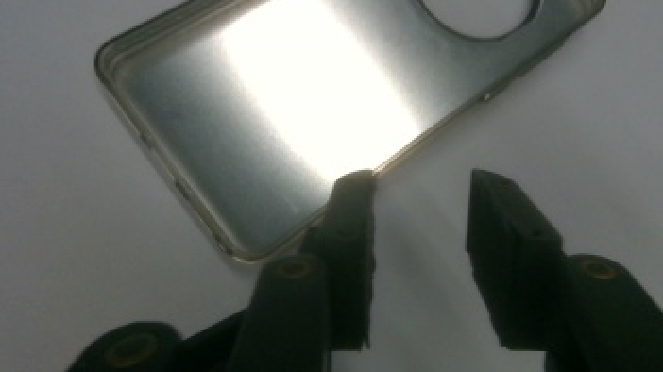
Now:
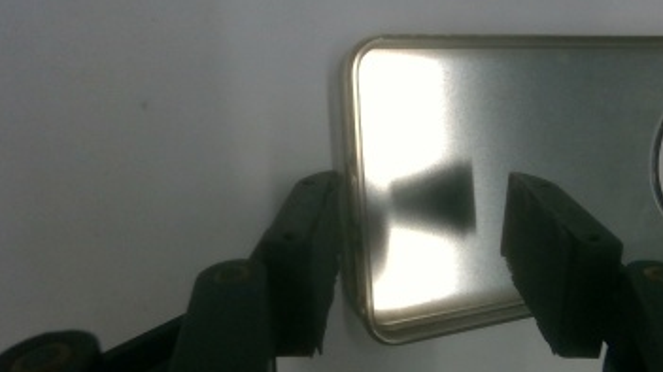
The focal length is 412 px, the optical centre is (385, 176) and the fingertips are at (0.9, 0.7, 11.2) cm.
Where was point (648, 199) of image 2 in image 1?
[441, 37]
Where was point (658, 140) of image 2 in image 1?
out of view
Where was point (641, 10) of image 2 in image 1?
out of view
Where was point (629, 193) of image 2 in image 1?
[420, 42]
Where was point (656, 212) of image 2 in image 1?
[456, 44]
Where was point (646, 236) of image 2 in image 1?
[461, 65]
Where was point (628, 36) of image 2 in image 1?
out of view
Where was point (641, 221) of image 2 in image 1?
[446, 57]
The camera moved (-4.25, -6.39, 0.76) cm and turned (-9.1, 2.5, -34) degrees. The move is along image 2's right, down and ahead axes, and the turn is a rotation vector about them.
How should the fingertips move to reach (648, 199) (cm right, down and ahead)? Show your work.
Same point in image 1: (441, 37)
Lens distortion: small
With the camera's turn undone = (441, 37) rotated by (9.1, -2.5, 34) degrees = (517, 19)
Shift in y = 19 − 199 = -180 px
Pixels from centre = 19 − 176 = -157 px
Depth = (focal length × move down − pixels from centre × move ahead) ÷ shift = (412 × (-6.39) − (-157) × 0.76) ÷ (-180) = (-2632.68 − (-119.32)) ÷ (-180) = -2513.36 ÷ (-180) = 14.0 cm
Right of the camera = (x − centre x) × depth ÷ focal length = (648 − 385) × 14.0 ÷ 412 = 8.9 cm
Down from the camera = (y − centre y) × depth ÷ focal length = (199 − 176) × 14.0 ÷ 412 = 0.8 cm
Offset = (right, down, depth) − fingertips = (8.9, 0.8, 14.0) − (0.9, 0.7, 11.2) = (8.0, 0.1, 2.8) cm
Between the fingers? no
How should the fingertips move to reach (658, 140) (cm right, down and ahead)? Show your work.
Same point in image 1: out of view, so can't triangulate
Depth by eye ≈ 13.8 cm
Right of the camera = (x − centre x) × depth ÷ focal length = (658 − 385) × 13.8 ÷ 412 = 9.1 cm
Down from the camera = (y − centre y) × depth ÷ focal length = (140 − 176) × 13.8 ÷ 412 = -1.2 cm
Offset = (right, down, depth) − fingertips = (9.1, -1.2, 13.8) − (0.9, 0.7, 11.2) = (8.2, -1.9, 2.6) cm
Between the fingers? no
